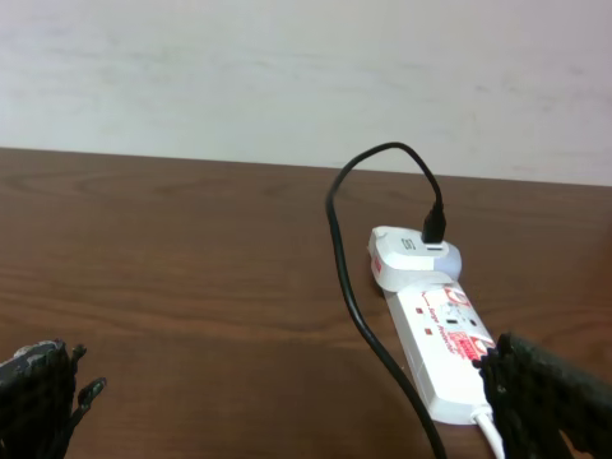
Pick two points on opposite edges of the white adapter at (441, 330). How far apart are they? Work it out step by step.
Physical size ~ 15.9 cm
Opposite edges: (402, 228), (477, 423)
Apparent size = sqrt((477 - 402)**2 + (423 - 228)**2) = 209 px
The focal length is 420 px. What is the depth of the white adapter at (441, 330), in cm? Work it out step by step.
Depth = focal length * physical size / apparent size = 420 * 15.9 / 209 = 32.0 cm
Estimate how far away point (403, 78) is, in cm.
56.2
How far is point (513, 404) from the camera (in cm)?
8.9
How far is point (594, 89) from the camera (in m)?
0.57
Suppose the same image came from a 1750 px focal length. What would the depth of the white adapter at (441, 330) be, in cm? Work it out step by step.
Depth = focal length * physical size / apparent size = 1750 * 15.9 / 209 = 133.1 cm
